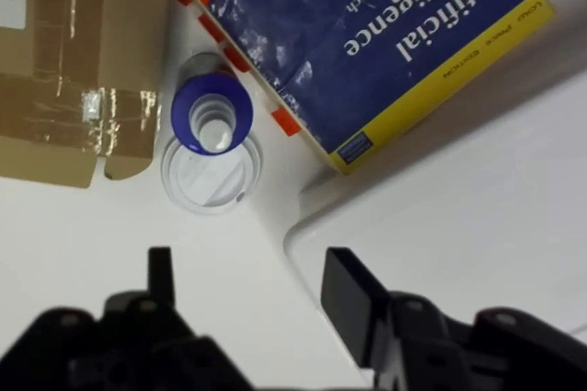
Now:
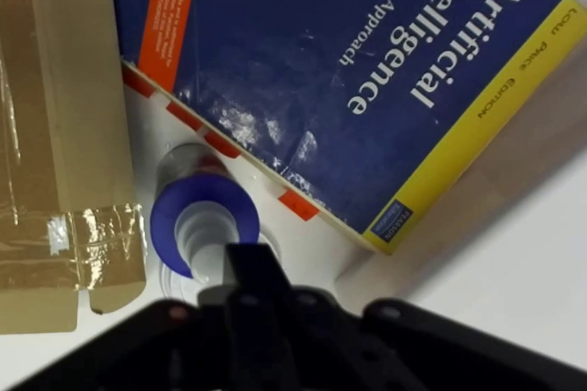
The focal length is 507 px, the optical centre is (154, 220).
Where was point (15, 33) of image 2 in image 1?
out of view
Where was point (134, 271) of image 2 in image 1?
[144, 148]
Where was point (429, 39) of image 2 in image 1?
[422, 3]
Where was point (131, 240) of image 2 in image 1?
[146, 123]
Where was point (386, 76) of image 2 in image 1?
[380, 28]
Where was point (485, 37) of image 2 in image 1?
[465, 11]
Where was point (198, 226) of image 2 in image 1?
[210, 109]
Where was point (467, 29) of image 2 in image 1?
[453, 1]
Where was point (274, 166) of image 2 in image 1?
[274, 84]
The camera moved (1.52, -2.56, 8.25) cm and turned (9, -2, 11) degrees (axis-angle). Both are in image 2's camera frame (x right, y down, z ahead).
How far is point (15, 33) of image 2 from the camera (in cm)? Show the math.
Match in image 1: out of view, so can't triangulate
Depth ≈ 28.7 cm
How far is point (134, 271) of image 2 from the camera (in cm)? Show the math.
Match in image 1: (144, 148)
Lens distortion: small
Without the rotation = (144, 148) rotated by (-9, 2, -11) degrees = (156, 229)
Parallax in y = 229 − 271 = -42 px
Pixels from centre = 229 − 220 = 9 px
Depth = (focal length × move down − pixels from centre × move ahead) ÷ parallax = (507 × (-2.56) − 9 × 8.25) ÷ (-42) = (-1297.92 − 74.25) ÷ (-42) = -1372.17 ÷ (-42) = 32.7 cm
